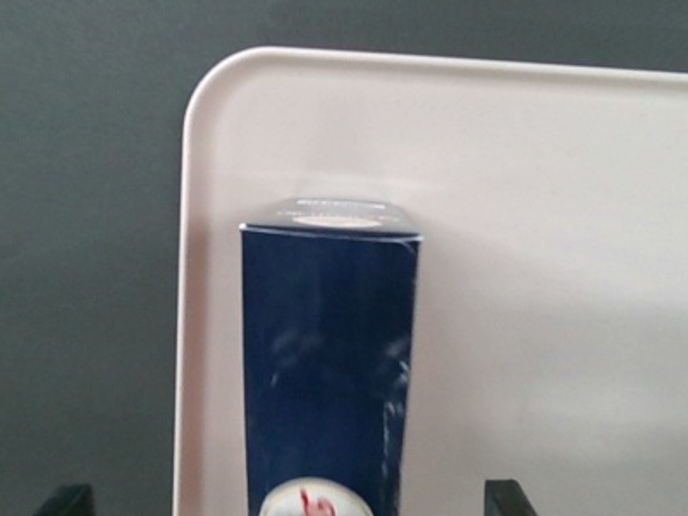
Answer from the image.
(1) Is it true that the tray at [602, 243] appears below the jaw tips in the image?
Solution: No.
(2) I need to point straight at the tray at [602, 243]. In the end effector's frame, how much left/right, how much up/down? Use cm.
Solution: It's 13.3 cm to the right and 4.1 cm up.
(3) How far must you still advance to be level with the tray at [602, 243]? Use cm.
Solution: 14.0 cm more.
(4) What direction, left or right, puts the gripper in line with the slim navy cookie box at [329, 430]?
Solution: Pretty sure it's right.
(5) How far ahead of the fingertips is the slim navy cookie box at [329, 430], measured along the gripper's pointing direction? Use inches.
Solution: 2.5 in forward.
